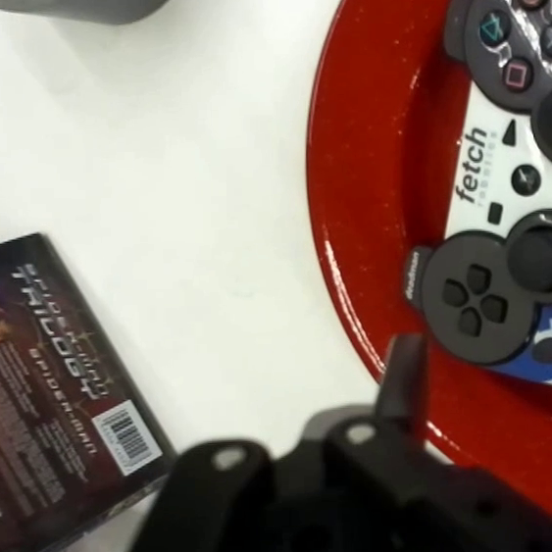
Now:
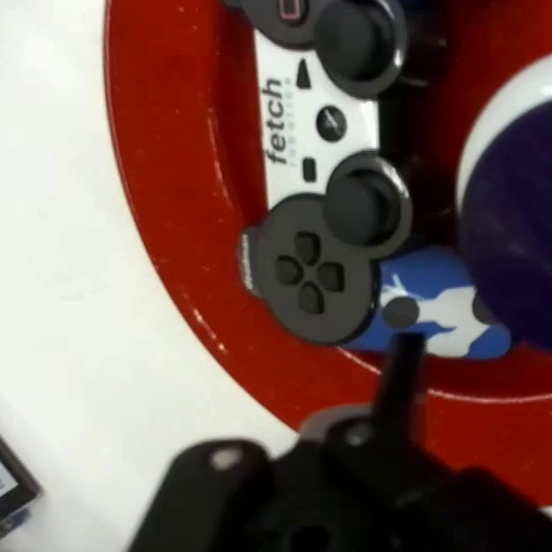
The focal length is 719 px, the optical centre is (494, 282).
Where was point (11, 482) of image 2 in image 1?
[157, 451]
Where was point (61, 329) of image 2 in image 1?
[227, 321]
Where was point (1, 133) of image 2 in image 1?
[204, 140]
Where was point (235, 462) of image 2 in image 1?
on the gripper
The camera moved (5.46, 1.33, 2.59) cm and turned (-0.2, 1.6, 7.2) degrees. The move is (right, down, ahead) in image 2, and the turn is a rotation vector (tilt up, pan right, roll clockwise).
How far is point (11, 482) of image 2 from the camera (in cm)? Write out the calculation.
In image 1: (157, 451)
Lens distortion: small
Corrected for the turn = (157, 451) rotated by (0.2, -1.6, -7.2) degrees = (157, 493)
Parallax in x = 157 − 11 = 146 px
Pixels from centre = 157 − 494 = -337 px
Depth = (focal length × move right − pixels from centre × move ahead) / parallax = (719 × 5.46 − (-337) × 2.59) / 146 = (3925.74 − (-872.83)) / 146 = 4798.57 / 146 = 32.9 cm
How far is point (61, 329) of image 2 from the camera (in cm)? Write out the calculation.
In image 1: (227, 321)
Lens distortion: small
Corrected for the turn = (227, 321) rotated by (0.2, -1.6, -7.2) degrees = (211, 354)
Parallax in x = 211 − 61 = 150 px
Pixels from centre = 211 − 494 = -283 px
Depth = (focal length × move right − pixels from centre × move ahead) / parallax = (719 × 5.46 − (-283) × 2.59) / 150 = (3925.74 − (-732.97)) / 150 = 4658.71 / 150 = 31.1 cm
